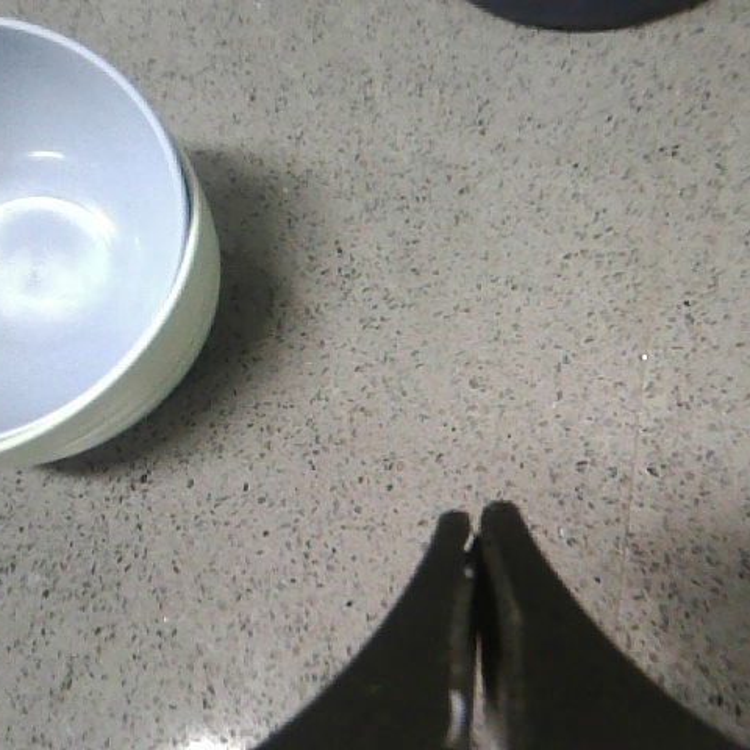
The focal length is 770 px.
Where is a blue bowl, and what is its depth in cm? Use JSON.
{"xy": [57, 258], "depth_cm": 28.8}
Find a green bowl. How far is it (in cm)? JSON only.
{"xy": [189, 313], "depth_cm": 23.7}
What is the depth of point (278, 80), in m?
0.34
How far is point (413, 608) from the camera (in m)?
0.08
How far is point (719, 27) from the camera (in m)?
0.31
